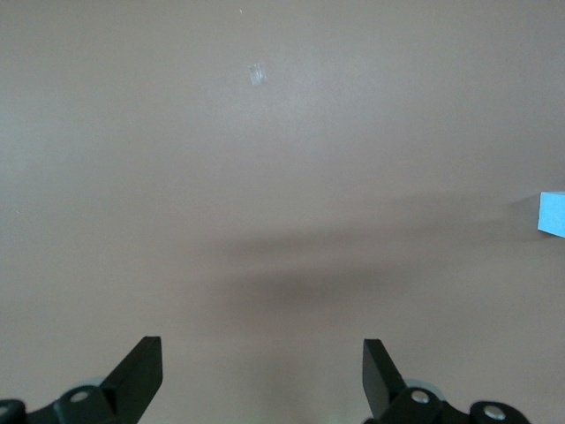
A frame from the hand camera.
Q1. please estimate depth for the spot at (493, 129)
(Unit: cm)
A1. 51.4

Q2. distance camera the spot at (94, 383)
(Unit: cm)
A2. 64.7

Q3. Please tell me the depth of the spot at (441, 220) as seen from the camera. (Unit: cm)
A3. 54.5

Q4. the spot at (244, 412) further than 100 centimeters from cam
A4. No

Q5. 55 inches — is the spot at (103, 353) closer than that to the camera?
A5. Yes

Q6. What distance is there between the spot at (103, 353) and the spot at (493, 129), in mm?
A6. 768

